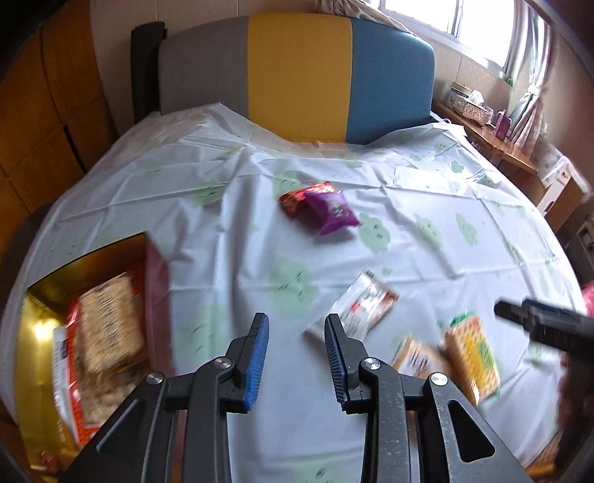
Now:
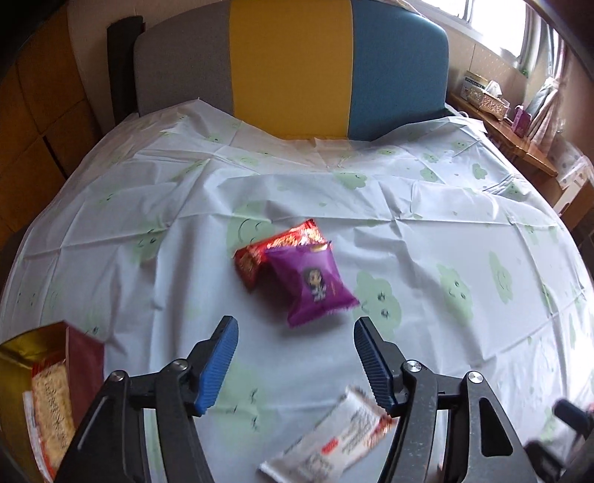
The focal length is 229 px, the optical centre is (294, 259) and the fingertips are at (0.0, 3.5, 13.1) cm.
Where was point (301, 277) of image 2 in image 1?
[327, 204]
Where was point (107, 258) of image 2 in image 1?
[167, 206]
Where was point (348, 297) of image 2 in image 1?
[355, 219]
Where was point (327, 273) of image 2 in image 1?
[342, 204]
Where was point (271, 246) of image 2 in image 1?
[305, 191]
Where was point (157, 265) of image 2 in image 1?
[222, 204]
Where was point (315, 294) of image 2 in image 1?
[336, 213]
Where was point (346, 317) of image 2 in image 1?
[355, 233]
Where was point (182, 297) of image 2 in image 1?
[245, 221]
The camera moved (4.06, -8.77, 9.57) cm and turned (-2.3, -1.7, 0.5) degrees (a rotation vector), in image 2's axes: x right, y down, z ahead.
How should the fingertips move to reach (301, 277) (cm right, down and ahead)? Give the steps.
In image 1: (327, 204)
Lens distortion: small
Corrected for the turn = (327, 204) rotated by (2.3, 1.7, -0.5) degrees = (334, 194)
Parallax in y = 194 - 277 = -83 px
Pixels from centre = 194 - 259 = -65 px
Depth = (focal length · move down - pixels from centre · move ahead) / parallax = (229 · (-8.77) - (-65) · 9.57) / (-83) = (-2008.33 - (-622.05)) / (-83) = -1386.28 / (-83) = 16.7 cm
Right of the camera = (x - centre x) · depth / focal length = (301 - 294) · 16.7 / 229 = 0.5 cm
Down from the camera = (y - centre y) · depth / focal length = (277 - 259) · 16.7 / 229 = 1.3 cm
Offset = (right, down, depth) - fingertips = (0.5, 1.3, 16.7) - (0.0, 3.5, 13.1) = (0.5, -2.2, 3.6) cm
Would the fingertips close on that exact spot? no
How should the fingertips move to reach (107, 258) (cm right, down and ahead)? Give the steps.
In image 1: (167, 206)
Lens distortion: too large to triangulate
Depth ≈ 20.1 cm
Right of the camera ≈ -22.0 cm
Down from the camera ≈ -0.1 cm
Offset = (right, down, depth) - fingertips = (-22.0, -0.1, 20.1) - (0.0, 3.5, 13.1) = (-22.0, -3.6, 7.0) cm
Would the fingertips close on that exact spot? no
